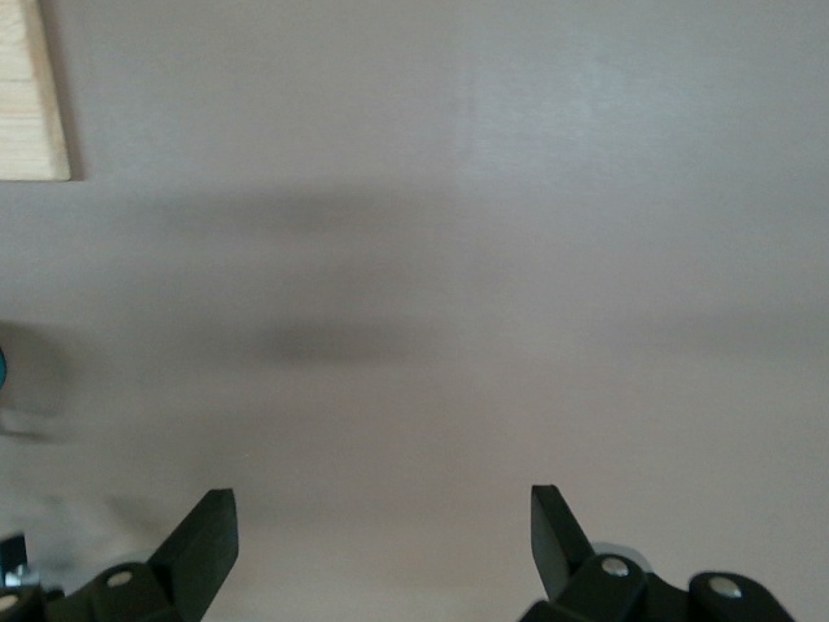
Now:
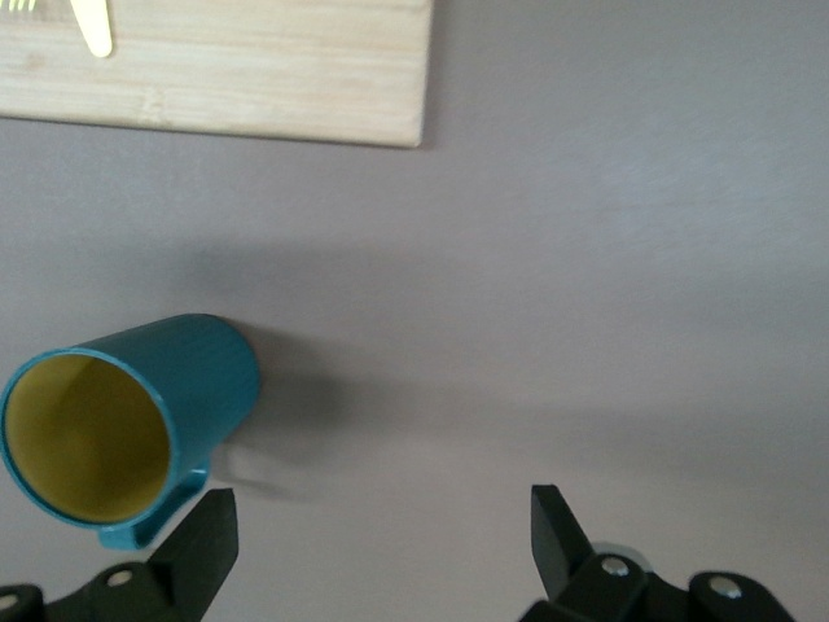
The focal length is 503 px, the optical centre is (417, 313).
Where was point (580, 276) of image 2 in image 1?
[208, 263]
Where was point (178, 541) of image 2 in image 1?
on the gripper
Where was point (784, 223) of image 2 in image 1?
[339, 212]
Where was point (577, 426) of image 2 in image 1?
[234, 370]
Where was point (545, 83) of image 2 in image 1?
[148, 124]
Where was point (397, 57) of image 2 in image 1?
[23, 118]
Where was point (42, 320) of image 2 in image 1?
out of view
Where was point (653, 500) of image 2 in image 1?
[301, 418]
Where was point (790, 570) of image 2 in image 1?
[405, 456]
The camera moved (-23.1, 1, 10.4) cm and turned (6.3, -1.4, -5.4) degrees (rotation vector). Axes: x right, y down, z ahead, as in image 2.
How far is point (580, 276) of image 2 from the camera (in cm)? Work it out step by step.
Match in image 1: (208, 263)
Lens distortion: small
With the camera's turn undone = (208, 263) rotated by (-6.3, 1.4, 5.4) degrees = (227, 300)
Shift in x = 227 - 580 = -353 px
Pixels from centre = 227 - 417 = -190 px
Depth = (focal length * move right - pixels from centre * move ahead) / shift = (503 * (-23.1) - (-190) * 10.4) / (-353) = (-11619.3 - (-1976)) / (-353) = -9643.3 / (-353) = 27.3 cm
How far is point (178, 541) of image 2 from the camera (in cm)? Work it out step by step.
Match in image 1: it moves with the camera, so can't triangulate
Depth by eye: about 11.9 cm
